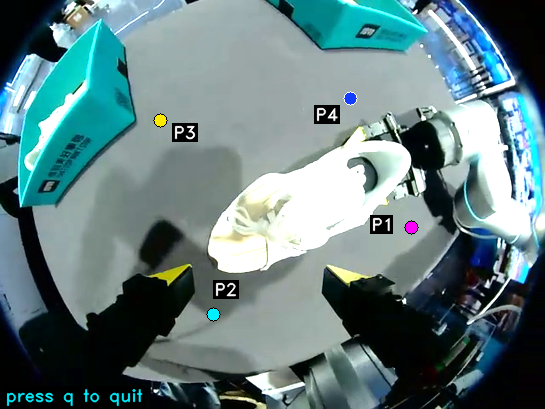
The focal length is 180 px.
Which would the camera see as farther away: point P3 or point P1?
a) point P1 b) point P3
a
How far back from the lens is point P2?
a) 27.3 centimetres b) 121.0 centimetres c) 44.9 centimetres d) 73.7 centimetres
a
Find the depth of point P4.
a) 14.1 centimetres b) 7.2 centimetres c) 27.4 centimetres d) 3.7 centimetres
c
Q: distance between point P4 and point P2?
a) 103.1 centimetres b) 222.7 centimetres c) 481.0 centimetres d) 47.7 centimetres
d
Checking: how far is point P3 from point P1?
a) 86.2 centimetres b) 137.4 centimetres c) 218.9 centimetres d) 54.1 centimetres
d
